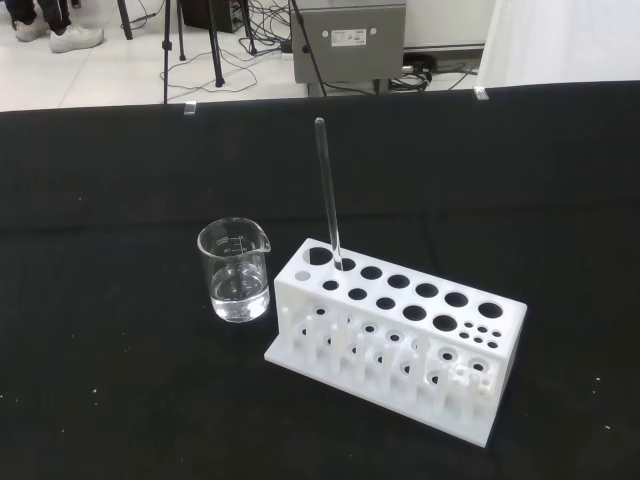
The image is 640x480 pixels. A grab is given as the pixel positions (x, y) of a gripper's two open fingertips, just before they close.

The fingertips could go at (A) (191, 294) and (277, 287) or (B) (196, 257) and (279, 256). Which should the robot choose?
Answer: B

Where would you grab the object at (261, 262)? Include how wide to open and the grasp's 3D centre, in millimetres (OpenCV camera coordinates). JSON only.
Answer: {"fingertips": [[192, 265], [277, 251]], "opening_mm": 90, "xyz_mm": [-92, 18, 647]}

